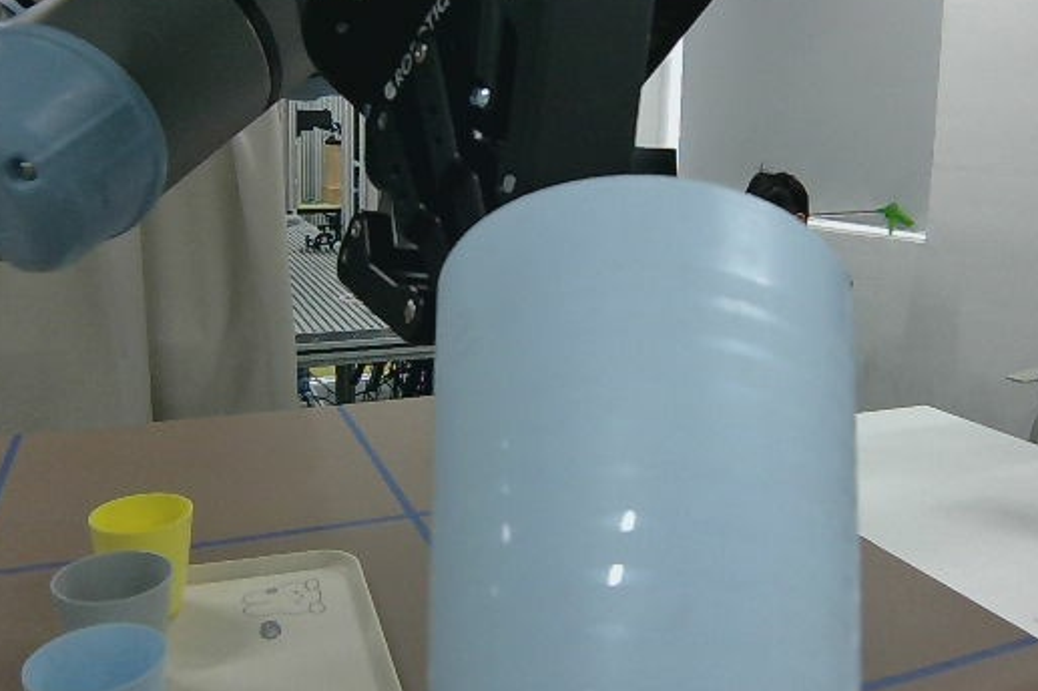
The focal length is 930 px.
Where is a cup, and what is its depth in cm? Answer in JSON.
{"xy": [79, 665], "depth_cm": 55.6}
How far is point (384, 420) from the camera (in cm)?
124.4
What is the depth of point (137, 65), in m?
0.330
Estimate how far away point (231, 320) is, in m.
1.797
